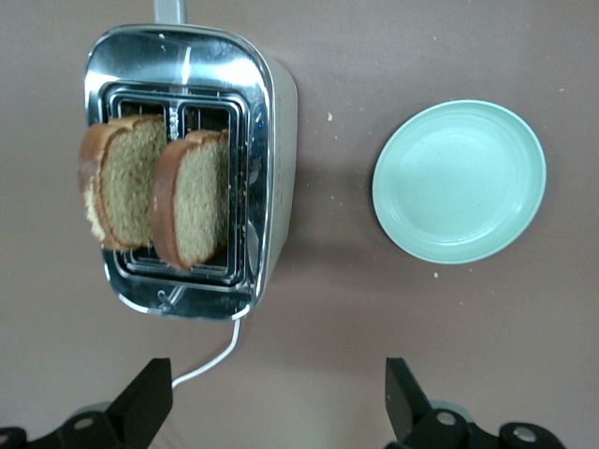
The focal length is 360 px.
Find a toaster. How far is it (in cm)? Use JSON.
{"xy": [200, 77], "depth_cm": 26.6}
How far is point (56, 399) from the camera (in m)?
0.638
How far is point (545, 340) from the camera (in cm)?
51.2
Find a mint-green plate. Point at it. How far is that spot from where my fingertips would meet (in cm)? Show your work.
Where the fingertips would meet: pixel (279, 365), depth ≈ 16.4 cm
Mint-green plate: pixel (460, 173), depth ≈ 44.2 cm
Forward = object depth - fingertip depth = 44.2 - 16.4 = 27.8 cm
Right of the fingertips ≈ 20.4 cm
Down from the fingertips ≈ -13.0 cm
Distance = sqrt(forward^2 + right^2 + down^2) = sqrt(27.8^2 + 20.4^2 + (-13.0)^2) = 36.9 cm
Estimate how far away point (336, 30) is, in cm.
41.1
